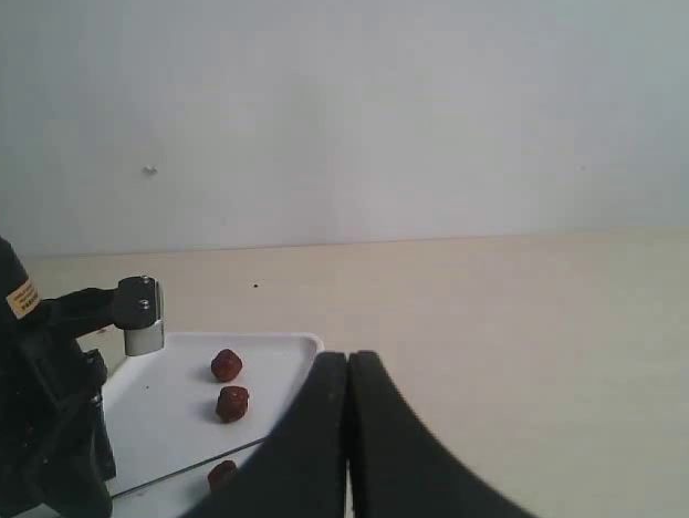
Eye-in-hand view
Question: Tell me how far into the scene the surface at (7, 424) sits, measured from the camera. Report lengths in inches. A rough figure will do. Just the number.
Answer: 11

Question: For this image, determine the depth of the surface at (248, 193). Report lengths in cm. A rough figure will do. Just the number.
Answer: 71

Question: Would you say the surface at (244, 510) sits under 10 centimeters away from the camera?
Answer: yes

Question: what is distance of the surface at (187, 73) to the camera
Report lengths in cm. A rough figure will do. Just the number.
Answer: 64

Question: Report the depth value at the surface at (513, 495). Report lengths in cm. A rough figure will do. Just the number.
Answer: 34

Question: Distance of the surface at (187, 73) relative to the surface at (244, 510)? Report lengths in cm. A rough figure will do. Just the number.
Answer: 65

